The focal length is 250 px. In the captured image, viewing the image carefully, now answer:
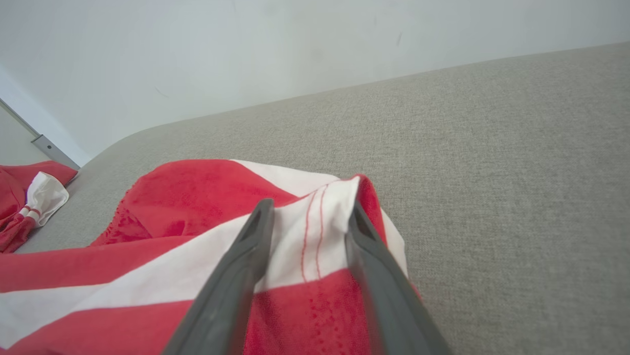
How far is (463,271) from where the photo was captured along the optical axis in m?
0.108

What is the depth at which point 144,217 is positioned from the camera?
15.3 centimetres

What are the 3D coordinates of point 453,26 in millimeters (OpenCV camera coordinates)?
(202, -219, 359)

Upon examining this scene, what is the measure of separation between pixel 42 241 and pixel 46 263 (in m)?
0.147

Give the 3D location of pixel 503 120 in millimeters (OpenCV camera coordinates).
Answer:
(127, -38, 166)

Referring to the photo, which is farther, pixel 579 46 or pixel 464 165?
pixel 579 46

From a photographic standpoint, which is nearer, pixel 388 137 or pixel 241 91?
pixel 388 137

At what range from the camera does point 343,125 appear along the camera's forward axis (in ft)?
0.740

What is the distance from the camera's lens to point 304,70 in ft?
1.539

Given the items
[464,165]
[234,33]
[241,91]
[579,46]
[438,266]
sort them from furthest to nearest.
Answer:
[241,91]
[234,33]
[579,46]
[464,165]
[438,266]

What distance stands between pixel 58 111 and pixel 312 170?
1.034 metres

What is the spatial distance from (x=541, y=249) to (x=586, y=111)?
112mm

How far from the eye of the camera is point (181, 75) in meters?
0.552

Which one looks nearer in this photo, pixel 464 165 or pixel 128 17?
pixel 464 165

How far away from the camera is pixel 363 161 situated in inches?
7.04

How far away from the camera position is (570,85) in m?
0.174

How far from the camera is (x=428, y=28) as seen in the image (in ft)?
1.217

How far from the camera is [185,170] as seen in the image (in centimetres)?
17.5

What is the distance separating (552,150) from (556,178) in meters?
0.022

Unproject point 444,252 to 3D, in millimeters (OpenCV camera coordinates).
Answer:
(60, 35, 116)

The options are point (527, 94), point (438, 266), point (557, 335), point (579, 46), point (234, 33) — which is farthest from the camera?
point (234, 33)

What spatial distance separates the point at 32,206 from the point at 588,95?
541mm

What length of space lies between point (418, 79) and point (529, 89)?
10.3 cm
